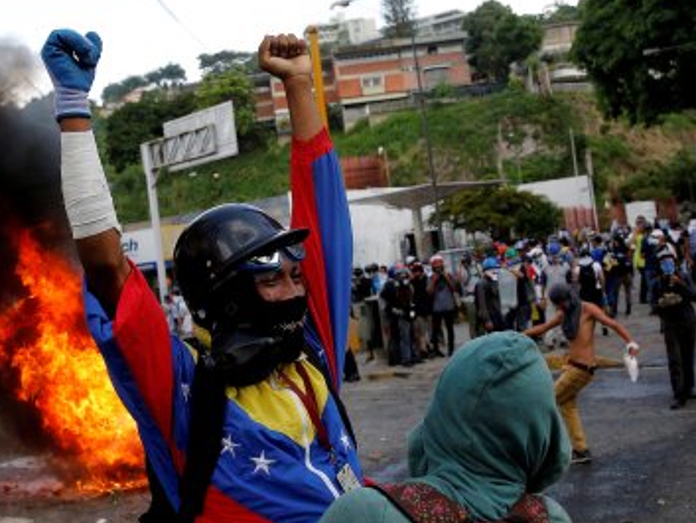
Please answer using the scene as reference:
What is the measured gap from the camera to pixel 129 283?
1985 millimetres

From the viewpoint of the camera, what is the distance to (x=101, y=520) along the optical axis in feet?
26.3

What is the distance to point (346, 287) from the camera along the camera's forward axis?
8.03ft

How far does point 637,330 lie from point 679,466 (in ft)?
30.2

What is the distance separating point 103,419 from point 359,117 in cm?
6440

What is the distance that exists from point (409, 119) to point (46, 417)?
54628 mm

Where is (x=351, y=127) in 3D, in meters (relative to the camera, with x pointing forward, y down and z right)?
(68.83, -9.55, 0.21)

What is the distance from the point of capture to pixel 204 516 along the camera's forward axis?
2.01m

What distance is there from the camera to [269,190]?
57916 millimetres

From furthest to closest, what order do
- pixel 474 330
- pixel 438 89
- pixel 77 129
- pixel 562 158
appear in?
pixel 438 89
pixel 562 158
pixel 474 330
pixel 77 129

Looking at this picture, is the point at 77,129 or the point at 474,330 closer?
the point at 77,129

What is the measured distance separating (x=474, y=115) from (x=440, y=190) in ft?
89.1

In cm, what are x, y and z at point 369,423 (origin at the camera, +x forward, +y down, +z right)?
(1144, 194, 26)

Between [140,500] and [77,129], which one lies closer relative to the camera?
[77,129]

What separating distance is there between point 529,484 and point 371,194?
33048 mm

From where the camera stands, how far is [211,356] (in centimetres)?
208

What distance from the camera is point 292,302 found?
216cm

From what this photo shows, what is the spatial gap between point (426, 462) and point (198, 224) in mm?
833

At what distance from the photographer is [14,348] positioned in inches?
397

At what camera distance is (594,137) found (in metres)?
61.9

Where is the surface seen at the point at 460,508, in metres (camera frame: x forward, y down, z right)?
(1.48, 0.38, 0.17)

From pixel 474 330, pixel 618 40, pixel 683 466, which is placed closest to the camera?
pixel 683 466

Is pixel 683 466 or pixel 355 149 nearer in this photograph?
pixel 683 466
